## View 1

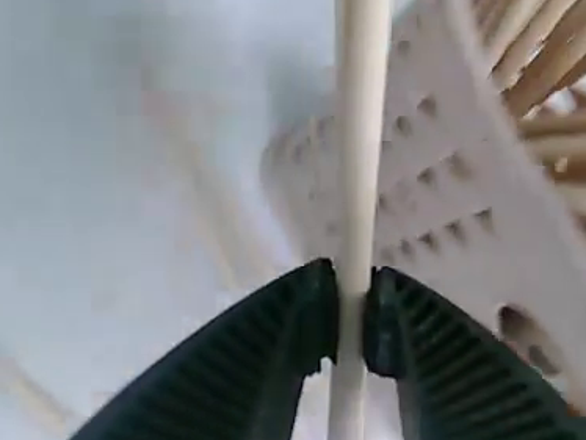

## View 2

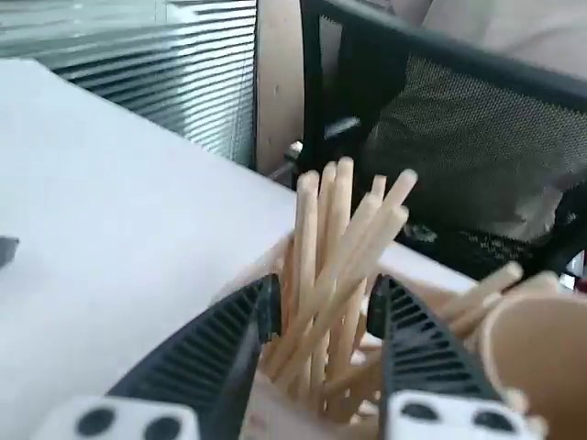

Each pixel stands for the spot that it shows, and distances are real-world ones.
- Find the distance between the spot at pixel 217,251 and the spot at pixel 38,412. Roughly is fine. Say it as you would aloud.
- Fifteen centimetres.
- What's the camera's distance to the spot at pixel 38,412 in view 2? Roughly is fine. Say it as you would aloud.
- Twenty-two centimetres.
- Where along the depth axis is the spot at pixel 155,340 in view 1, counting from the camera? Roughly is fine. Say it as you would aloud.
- Twenty-seven centimetres.
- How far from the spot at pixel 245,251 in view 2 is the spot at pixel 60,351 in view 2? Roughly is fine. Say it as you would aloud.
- Fourteen centimetres.
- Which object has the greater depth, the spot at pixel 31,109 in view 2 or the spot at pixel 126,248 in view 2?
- The spot at pixel 31,109 in view 2.
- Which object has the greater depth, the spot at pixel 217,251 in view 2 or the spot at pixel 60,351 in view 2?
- The spot at pixel 217,251 in view 2.
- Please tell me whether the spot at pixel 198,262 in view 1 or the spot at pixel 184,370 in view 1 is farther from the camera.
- The spot at pixel 198,262 in view 1.
